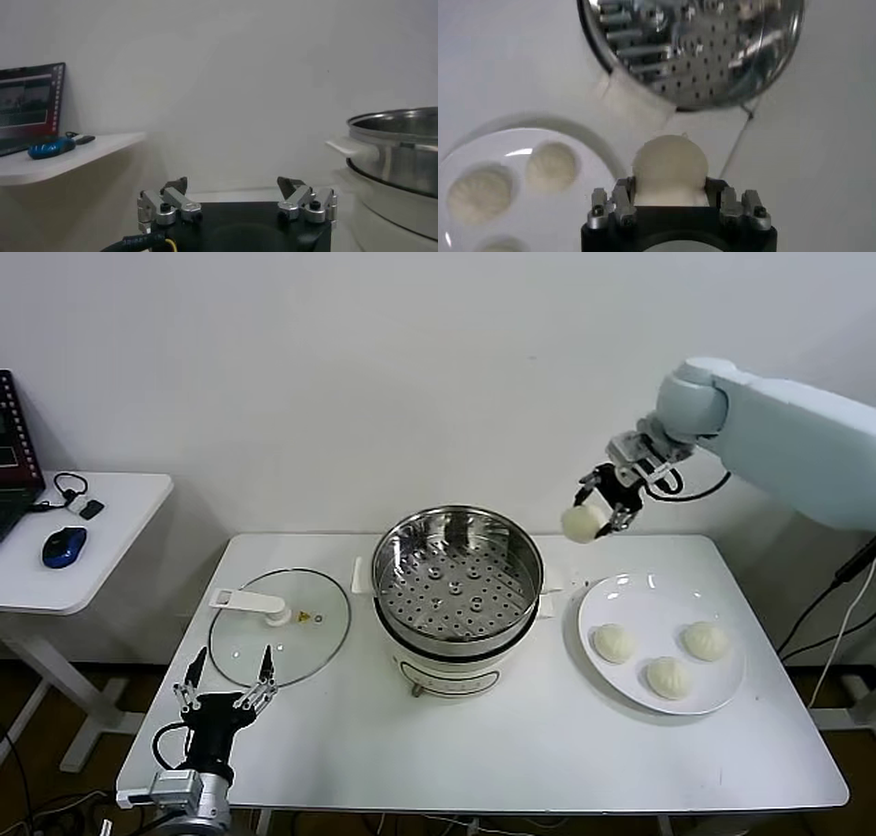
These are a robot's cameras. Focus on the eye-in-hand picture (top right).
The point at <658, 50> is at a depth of 13.5 in.
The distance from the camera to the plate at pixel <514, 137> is 15.7 in.
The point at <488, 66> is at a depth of 15.9 in.
